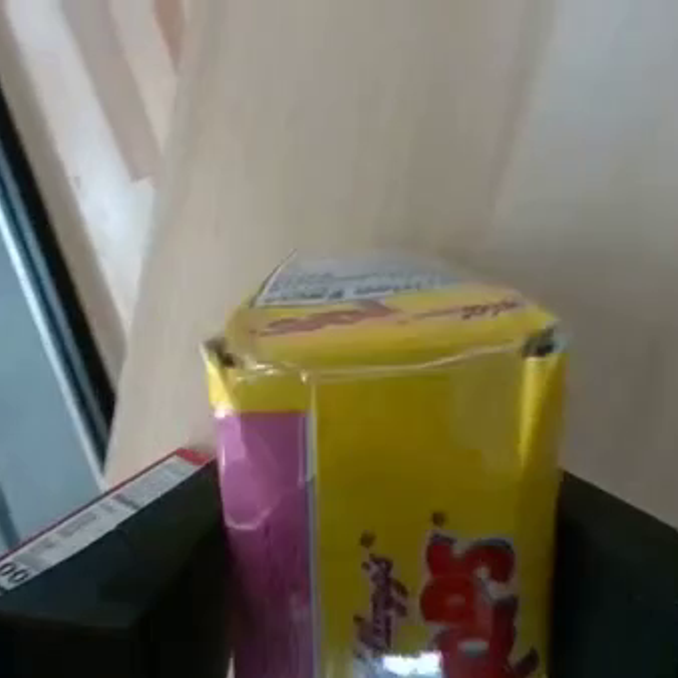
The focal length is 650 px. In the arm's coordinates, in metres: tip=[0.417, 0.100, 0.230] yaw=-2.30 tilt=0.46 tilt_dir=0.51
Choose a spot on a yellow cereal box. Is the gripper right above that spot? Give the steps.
Yellow cereal box: pixel (386, 500)
Going straight down, the gripper lands at: (385, 479)
Offset right in the picture ≈ 0.012 m
Offset up in the picture ≈ 0.012 m (measured in the arm's xy plane; from this camera angle, the point appears below the landing spot)
Picture right, in the arm's axes = (cos(yaw), sin(yaw)) = (cos(-2.30), sin(-2.30)) = (-0.666, -0.746)
Picture up, in the arm's axes = (-sin(yaw), cos(yaw)) = (0.746, -0.666)
Move = offset right · picture right + offset up · picture up = 0.012 · (-0.666, -0.746) + 0.012 · (0.746, -0.666) = (0.001, -0.017) m
New position = tip + move = (0.417, 0.100) + (0.001, -0.017) = (0.418, 0.083) m
Length of the move = √(0.001² + (-0.017)²) = 0.017 m
Lined up (within 0.02 m)? 0.017 < 0.02, so yes
